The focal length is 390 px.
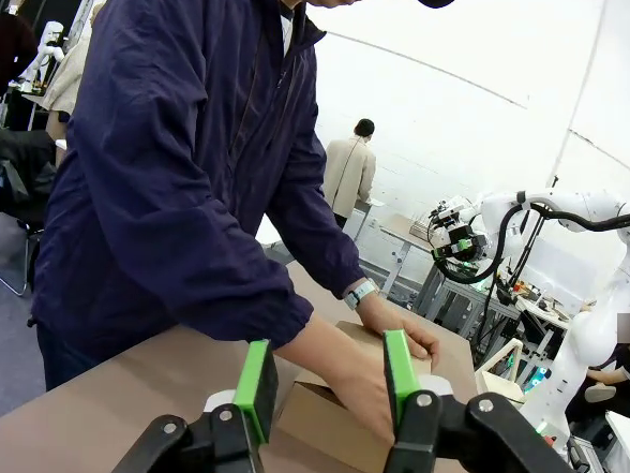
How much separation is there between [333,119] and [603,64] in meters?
3.301

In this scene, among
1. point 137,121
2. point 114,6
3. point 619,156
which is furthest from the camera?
point 619,156

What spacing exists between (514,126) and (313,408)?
419.7 cm

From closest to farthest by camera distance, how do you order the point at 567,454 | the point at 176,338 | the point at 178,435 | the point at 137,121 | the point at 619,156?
the point at 178,435
the point at 137,121
the point at 176,338
the point at 567,454
the point at 619,156

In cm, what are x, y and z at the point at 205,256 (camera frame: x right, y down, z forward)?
(-11.2, 2.0, 38.6)

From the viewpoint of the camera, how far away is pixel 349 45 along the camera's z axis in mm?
4136

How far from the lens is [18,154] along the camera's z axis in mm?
1530

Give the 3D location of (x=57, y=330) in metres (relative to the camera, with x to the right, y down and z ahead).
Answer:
(-0.419, 0.149, 0.522)

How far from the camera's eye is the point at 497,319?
2488 millimetres

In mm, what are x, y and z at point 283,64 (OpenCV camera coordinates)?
(-53, -284, 603)

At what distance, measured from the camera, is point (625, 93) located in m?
3.190

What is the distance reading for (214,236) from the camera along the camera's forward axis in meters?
0.390

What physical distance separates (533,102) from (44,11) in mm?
5495

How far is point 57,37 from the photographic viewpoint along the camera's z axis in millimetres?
3036

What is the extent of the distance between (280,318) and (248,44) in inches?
15.43

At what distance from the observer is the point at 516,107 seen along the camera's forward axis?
3708 millimetres

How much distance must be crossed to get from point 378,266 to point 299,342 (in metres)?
3.899

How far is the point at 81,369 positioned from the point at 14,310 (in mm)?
1627

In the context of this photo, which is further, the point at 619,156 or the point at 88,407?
the point at 619,156

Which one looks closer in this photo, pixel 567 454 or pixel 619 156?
pixel 567 454

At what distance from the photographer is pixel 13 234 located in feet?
7.401

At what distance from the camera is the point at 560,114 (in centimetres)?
354.7
